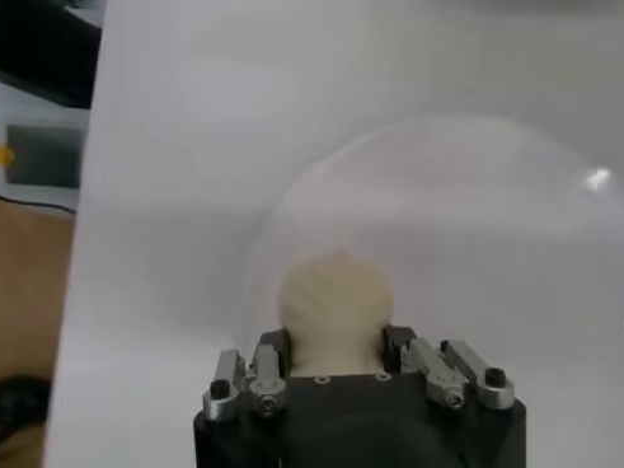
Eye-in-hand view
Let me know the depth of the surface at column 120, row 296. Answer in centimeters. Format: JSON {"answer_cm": 32.4}
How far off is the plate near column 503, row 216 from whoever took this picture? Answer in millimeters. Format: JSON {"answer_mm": 314}
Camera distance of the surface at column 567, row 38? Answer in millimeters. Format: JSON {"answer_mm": 332}
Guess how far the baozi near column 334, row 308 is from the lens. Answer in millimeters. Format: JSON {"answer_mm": 216}
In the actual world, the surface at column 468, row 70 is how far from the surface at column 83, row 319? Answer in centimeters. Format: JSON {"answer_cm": 35.6}
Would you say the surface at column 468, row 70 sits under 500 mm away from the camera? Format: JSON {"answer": true}
